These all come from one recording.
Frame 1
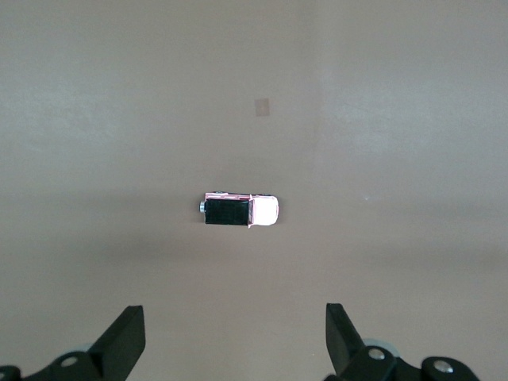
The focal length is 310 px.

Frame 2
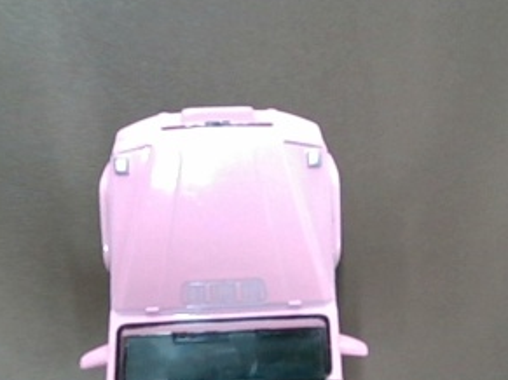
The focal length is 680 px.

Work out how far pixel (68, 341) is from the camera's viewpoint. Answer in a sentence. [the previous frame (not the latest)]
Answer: The range from the camera to pixel (68, 341) is 0.579 metres.
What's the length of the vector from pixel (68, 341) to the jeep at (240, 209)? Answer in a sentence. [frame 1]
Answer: The distance of pixel (68, 341) from the jeep at (240, 209) is about 0.425 metres.
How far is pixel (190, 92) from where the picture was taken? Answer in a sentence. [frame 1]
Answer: Measured from the camera, pixel (190, 92) is 0.518 metres away.
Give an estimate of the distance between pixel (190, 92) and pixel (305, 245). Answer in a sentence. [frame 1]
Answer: A string stretched from pixel (190, 92) to pixel (305, 245) would measure 0.336 metres.
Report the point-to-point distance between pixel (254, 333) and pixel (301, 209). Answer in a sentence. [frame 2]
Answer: Measured point to point, pixel (254, 333) and pixel (301, 209) are 0.026 metres apart.
